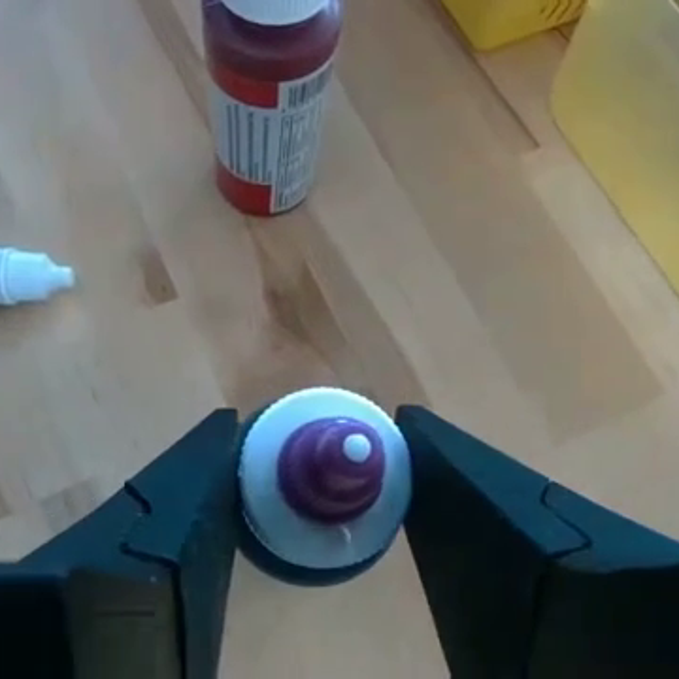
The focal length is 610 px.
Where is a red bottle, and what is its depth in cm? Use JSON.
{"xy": [268, 36], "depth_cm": 14.0}
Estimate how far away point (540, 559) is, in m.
0.062
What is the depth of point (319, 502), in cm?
8.6
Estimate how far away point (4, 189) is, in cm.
21.2
